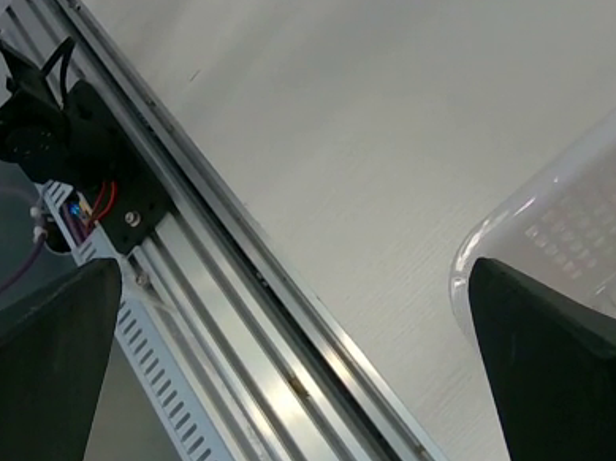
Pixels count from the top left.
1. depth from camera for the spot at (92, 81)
Close to 63.4 cm.
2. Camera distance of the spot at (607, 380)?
About 8.6 cm.
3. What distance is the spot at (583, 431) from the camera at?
9.4 cm, roughly.
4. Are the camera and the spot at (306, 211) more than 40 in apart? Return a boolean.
False
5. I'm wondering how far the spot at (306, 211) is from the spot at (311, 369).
About 11.6 cm, straight-line.
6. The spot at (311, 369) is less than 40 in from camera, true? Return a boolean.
True
